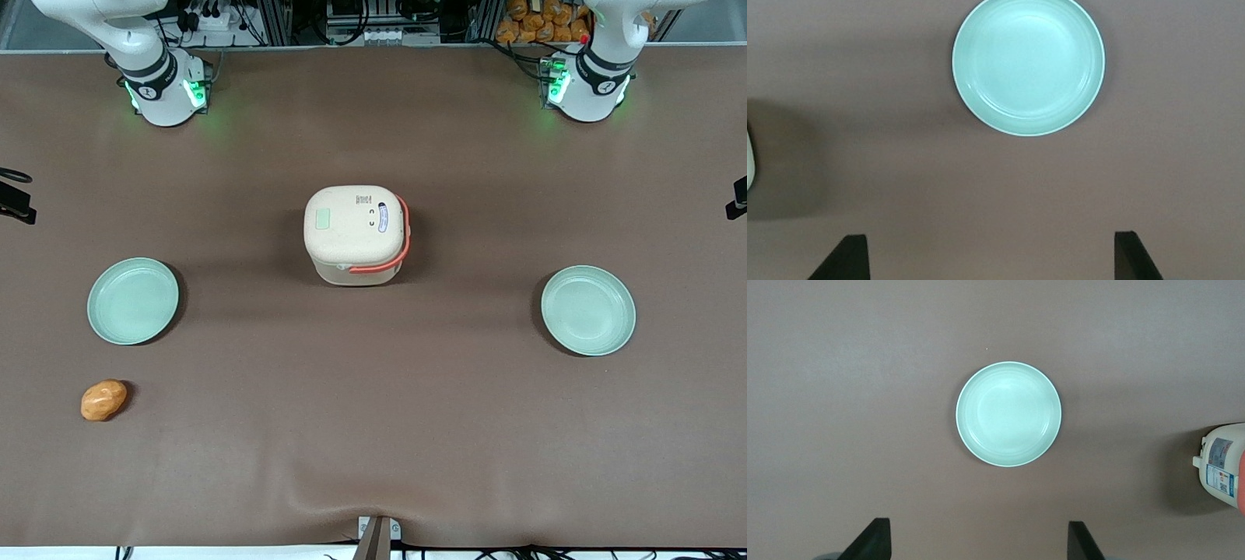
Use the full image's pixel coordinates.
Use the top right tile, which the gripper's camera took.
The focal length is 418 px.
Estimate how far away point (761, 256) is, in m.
0.643
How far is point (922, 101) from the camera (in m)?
0.582
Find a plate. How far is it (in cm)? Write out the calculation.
Pixel: (1028, 62)
Opposite edges: (951, 61), (1105, 61)
Apparent size = 1105 - 951 = 154 px
Real size ~ 20.2 cm
Depth = focal length * real size / apparent size = 418 * 20.2 / 154 = 54.8 cm
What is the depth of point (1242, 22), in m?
0.555
